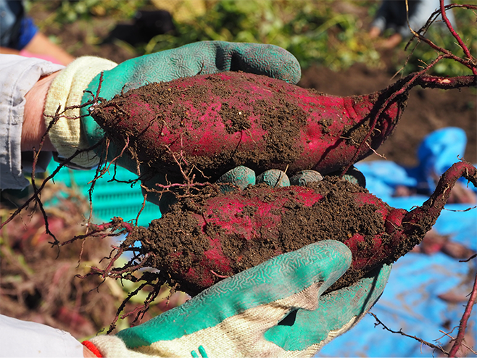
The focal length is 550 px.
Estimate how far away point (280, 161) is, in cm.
39.8
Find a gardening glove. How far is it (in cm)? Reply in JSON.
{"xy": [140, 76], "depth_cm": 42.6}
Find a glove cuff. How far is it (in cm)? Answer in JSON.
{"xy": [69, 98], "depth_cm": 41.3}
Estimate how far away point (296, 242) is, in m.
0.36
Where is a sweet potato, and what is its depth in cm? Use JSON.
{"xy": [253, 124], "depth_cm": 38.7}
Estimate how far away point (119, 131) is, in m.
0.37
